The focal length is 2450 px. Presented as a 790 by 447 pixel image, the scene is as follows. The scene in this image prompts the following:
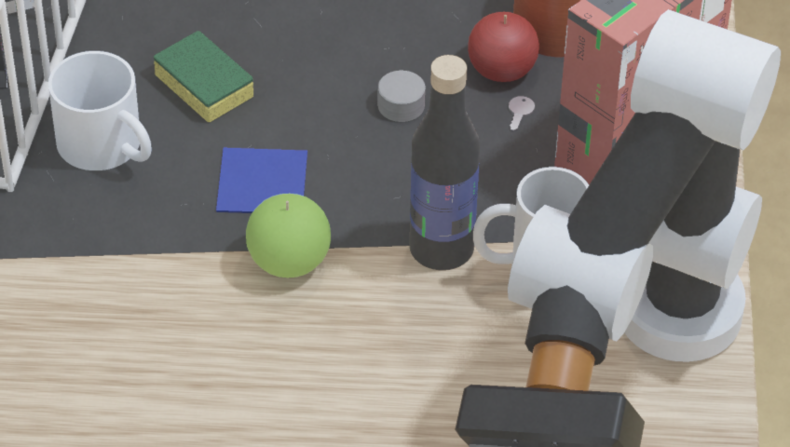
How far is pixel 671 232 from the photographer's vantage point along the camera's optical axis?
207.0 cm

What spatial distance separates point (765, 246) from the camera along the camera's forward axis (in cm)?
305.7

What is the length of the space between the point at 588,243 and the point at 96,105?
0.601 metres

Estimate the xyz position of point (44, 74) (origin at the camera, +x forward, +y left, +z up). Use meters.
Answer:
(2.362, 0.339, 0.143)

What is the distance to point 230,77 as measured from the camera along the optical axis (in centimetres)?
235.2

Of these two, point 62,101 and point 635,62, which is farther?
point 62,101

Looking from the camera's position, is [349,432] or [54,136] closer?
[349,432]

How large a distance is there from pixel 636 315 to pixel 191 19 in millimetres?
582

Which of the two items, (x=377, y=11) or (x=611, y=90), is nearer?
(x=611, y=90)

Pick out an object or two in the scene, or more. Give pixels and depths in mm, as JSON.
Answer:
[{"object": "sponge", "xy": [203, 75], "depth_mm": 2353}, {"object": "tile", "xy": [258, 177], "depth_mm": 2299}]

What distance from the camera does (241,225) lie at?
226.3 centimetres

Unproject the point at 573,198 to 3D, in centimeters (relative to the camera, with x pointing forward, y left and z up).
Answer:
(218.0, -15.9, 2.2)

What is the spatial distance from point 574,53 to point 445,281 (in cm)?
23.9

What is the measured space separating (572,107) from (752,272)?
34.49 inches

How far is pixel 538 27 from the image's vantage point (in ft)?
7.845

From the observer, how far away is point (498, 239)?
2.255m

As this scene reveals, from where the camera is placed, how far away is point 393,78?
7.723 ft

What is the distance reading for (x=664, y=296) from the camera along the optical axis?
213.9 centimetres
